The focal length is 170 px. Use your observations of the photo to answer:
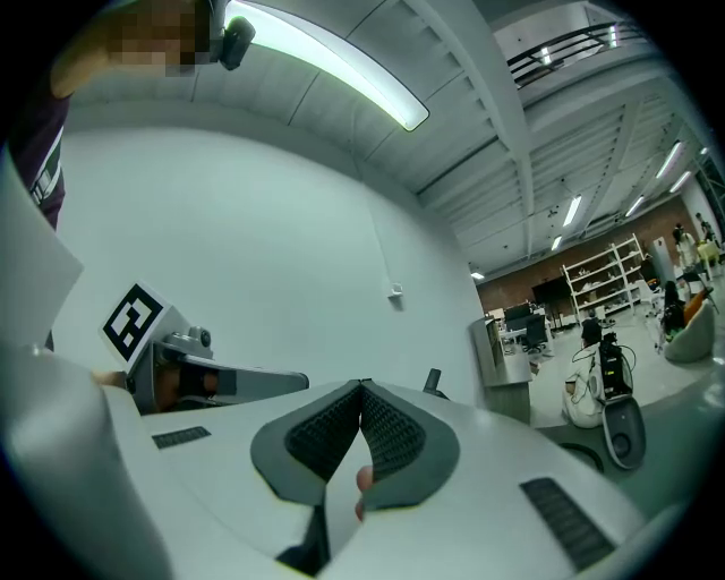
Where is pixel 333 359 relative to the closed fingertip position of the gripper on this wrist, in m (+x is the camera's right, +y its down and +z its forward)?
(-0.095, 0.183, 0.456)

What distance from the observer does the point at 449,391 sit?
3.149 feet

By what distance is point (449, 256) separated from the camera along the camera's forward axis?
1727 mm

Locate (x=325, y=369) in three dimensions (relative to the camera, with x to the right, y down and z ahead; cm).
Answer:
(-12.4, 26.1, 53.3)

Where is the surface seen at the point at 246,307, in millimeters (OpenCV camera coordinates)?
(-339, 47, 441)

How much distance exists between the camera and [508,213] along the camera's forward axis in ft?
7.314

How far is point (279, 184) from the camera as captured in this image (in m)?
0.638

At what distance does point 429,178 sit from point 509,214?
1935 mm

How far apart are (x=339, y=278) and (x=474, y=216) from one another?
271.4 centimetres

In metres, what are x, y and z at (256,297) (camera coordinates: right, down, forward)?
(-0.321, 0.018, 0.468)

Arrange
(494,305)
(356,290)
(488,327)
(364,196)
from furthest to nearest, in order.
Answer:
1. (494,305)
2. (488,327)
3. (364,196)
4. (356,290)

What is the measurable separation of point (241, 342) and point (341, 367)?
333 millimetres

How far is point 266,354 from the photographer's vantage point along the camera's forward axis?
436 millimetres

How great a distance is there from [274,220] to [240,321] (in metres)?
0.390

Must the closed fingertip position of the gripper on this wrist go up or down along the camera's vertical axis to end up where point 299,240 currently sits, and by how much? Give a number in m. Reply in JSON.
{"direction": "up", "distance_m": 0.250}

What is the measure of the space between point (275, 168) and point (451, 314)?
1.510m

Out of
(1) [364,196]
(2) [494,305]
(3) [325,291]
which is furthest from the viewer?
(2) [494,305]

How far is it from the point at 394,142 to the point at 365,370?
1.635 meters

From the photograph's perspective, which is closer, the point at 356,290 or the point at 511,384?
the point at 356,290

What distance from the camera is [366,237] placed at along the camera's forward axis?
894 millimetres

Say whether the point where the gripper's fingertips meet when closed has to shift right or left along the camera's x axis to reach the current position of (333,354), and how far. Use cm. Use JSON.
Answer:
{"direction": "left", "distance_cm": 9.5}

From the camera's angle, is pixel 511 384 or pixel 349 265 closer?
pixel 349 265

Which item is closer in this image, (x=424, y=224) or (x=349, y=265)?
(x=349, y=265)

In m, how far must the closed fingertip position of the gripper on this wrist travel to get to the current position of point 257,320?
0.458

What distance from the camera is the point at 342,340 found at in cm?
61.1

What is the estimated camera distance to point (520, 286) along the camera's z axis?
13.649 feet

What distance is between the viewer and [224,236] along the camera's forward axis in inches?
17.68
